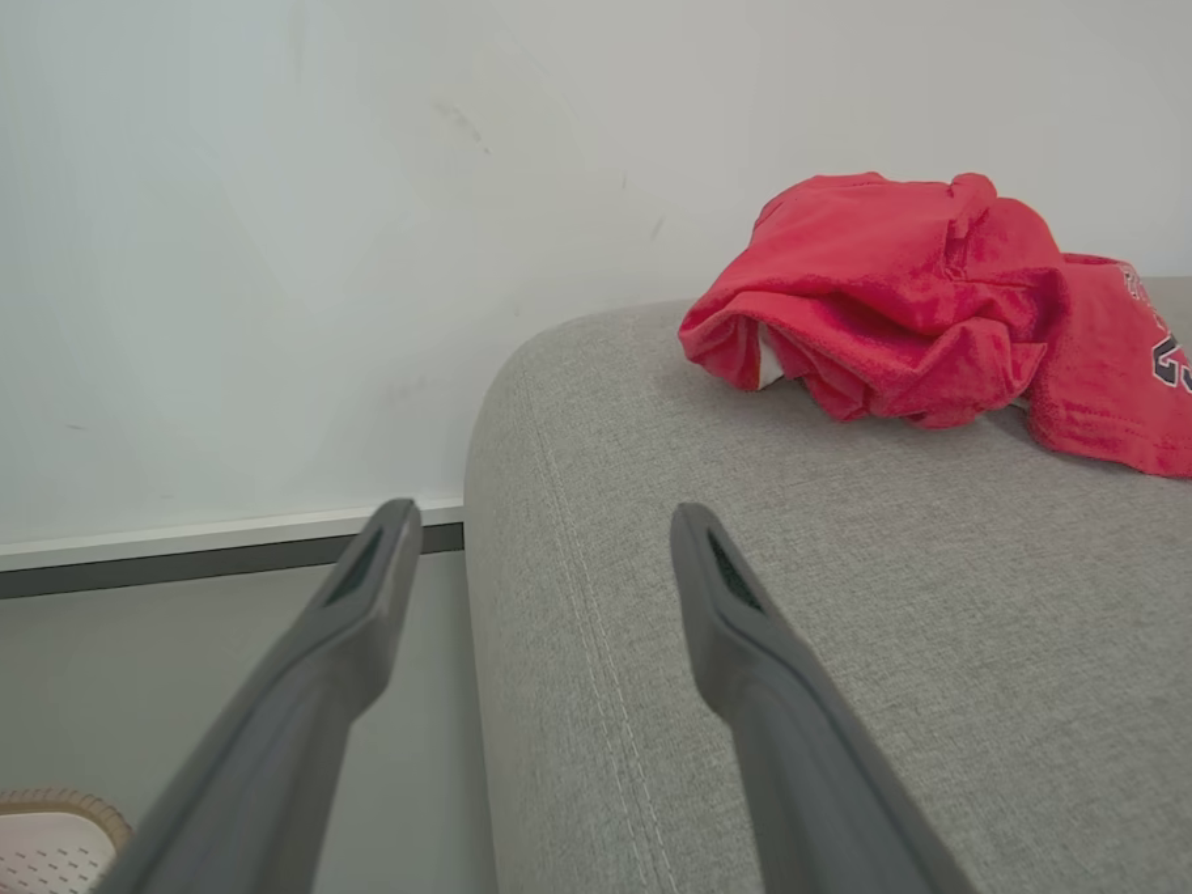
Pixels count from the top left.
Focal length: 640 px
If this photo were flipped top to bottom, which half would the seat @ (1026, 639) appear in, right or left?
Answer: right
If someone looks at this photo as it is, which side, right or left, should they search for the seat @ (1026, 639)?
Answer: right
